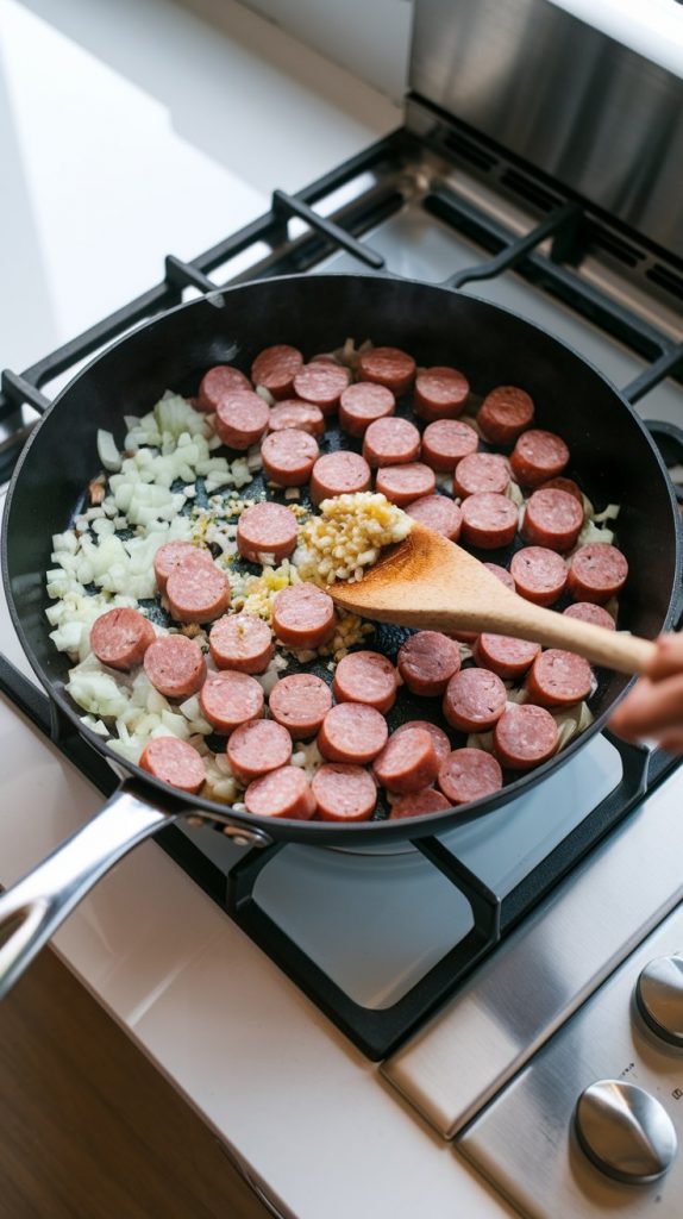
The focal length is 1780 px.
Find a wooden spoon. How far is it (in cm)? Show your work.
Location: (475, 604)
Edges: (333, 585), (652, 655)
Size in pixels = √((652 - 333)² + (655 - 585)²) = 327 px
True size ≈ 15.0 cm
Distance = focal length × true size / size in pixels = 1780 × 15.0 / 327 = 81.7 cm
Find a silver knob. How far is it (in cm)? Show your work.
Location: (625, 1131)
Edges: (586, 1088), (662, 1174)
Size in pixels = √((662 - 586)² + (1174 - 1088)²) = 115 px
True size ≈ 4.5 cm
Distance = focal length × true size / size in pixels = 1780 × 4.5 / 115 = 69.7 cm
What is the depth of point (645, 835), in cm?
80.7
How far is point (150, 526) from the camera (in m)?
0.912
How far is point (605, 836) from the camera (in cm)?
80.0
